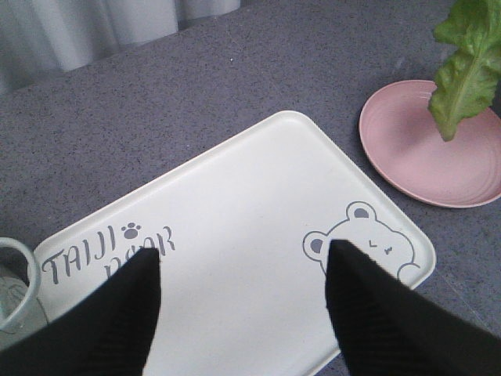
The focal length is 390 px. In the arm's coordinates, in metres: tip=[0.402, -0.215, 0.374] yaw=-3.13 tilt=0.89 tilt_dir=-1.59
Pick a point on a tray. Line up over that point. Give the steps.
Tray: pixel (240, 221)
Where the gripper would land: (221, 348)
Error right in the image ≈ 0.019 m
Error up in the image ≈ 0.132 m
Image right, in the arm's axes = (cos(yaw), sin(yaw)) = (cos(-3.13), sin(-3.13)) = (-1.000, -0.012)
Image up, in the arm's axes = (-sin(yaw), cos(yaw)) = (0.012, -1.000)
Move = error right * image right + error up * image up = 0.019 * (-1.000, -0.012) + 0.132 * (0.012, -1.000) = (-0.017, -0.132) m
New position = tip + move = (0.402, -0.215) + (-0.017, -0.132) = (0.385, -0.347) m
Distance to move = sqrt((-0.017)^2 + (-0.132)^2) = 0.133 m
Lined up before the move (within 0.02 m)? 0.133 >= 0.02, so no
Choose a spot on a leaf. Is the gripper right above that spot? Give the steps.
Leaf: pixel (466, 78)
Where the gripper would land: (221, 348)
Error right in the image ≈ 0.236 m
Error up in the image ≈ 0.235 m
Image right, in the arm's axes = (cos(yaw), sin(yaw)) = (cos(-3.13), sin(-3.13)) = (-1.000, -0.012)
Image up, in the arm's axes = (-sin(yaw), cos(yaw)) = (0.012, -1.000)
Move = error right * image right + error up * image up = 0.236 * (-1.000, -0.012) + 0.235 * (0.012, -1.000) = (-0.233, -0.238) m
New position = tip + move = (0.402, -0.215) + (-0.233, -0.238) = (0.169, -0.453) m
Distance to move = sqrt((-0.233)^2 + (-0.238)^2) = 0.333 m
Lined up (within 0.02 m)? 0.333 >= 0.02, so no
